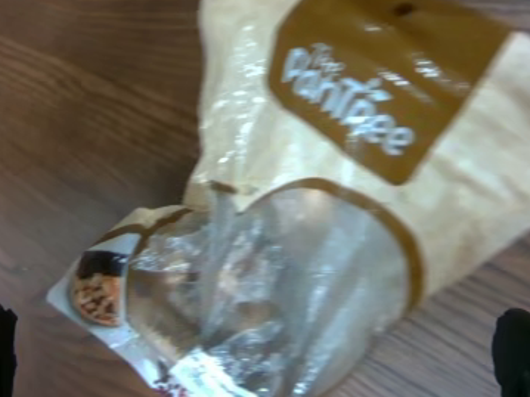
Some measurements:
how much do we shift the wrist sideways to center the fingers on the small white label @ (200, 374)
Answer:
I need to move sideways to line up with the small white label @ (200, 374), and the move is 3 centimetres to the left.
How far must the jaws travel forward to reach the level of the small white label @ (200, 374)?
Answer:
The small white label @ (200, 374) lies ahead of the gripper tips, along the gripper axis, by 7 centimetres.
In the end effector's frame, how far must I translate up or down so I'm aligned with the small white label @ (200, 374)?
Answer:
The up/down move of the end effector in its own frame that lines it up with the small white label @ (200, 374) is 9 centimetres down.
